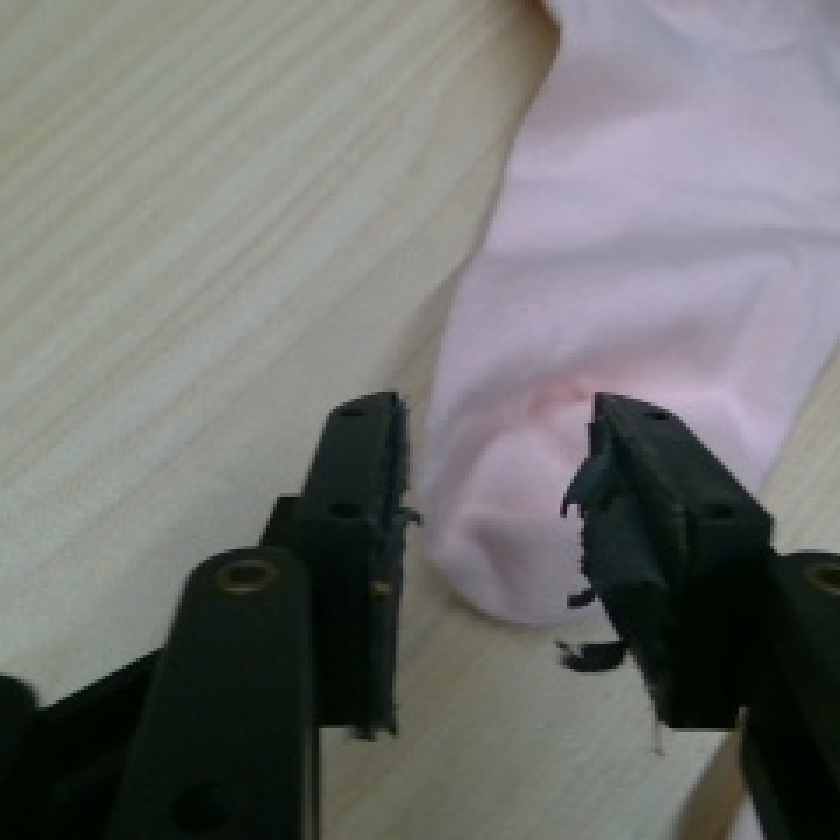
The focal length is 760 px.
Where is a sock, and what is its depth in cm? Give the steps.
Location: (663, 274)
Edges: (483, 240), (829, 354)
Span in pixels = √((829 − 483)² + (354 − 240)²) = 364 px
Physical span ≈ 7.7 cm
Distance = focal length × physical span ÷ span in pixels = 760 × 7.7 ÷ 364 = 16.1 cm
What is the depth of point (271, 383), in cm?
15.3
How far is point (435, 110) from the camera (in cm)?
17.3
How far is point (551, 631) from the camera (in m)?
0.142
